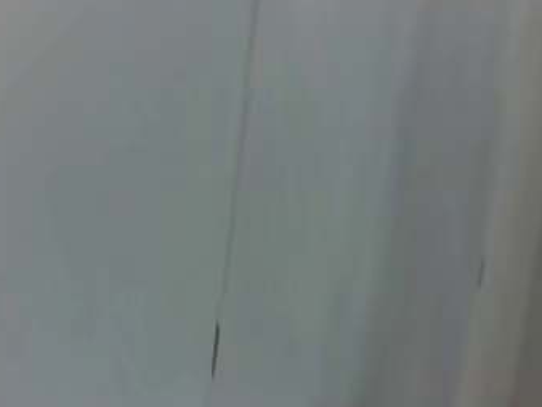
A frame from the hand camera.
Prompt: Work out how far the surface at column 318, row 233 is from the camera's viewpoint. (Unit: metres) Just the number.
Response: 0.923

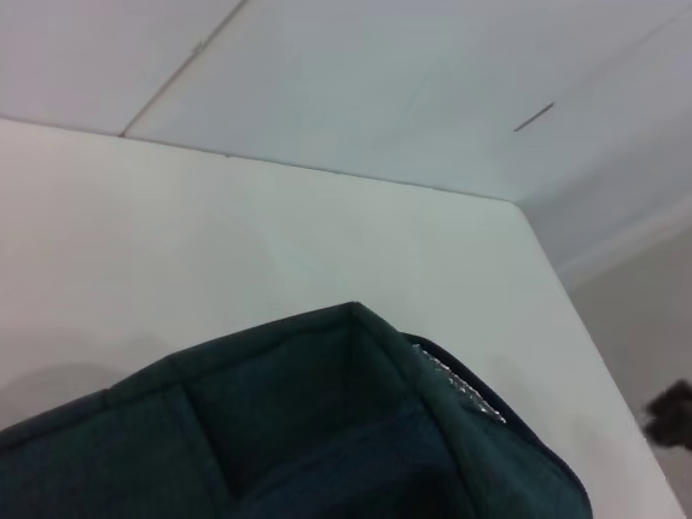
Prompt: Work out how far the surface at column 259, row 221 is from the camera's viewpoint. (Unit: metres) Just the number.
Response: 0.526

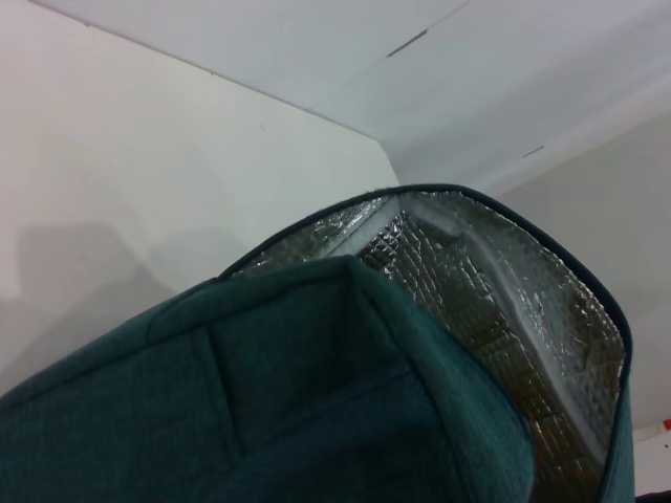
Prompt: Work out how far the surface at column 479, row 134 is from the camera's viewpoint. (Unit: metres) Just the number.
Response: 1.006

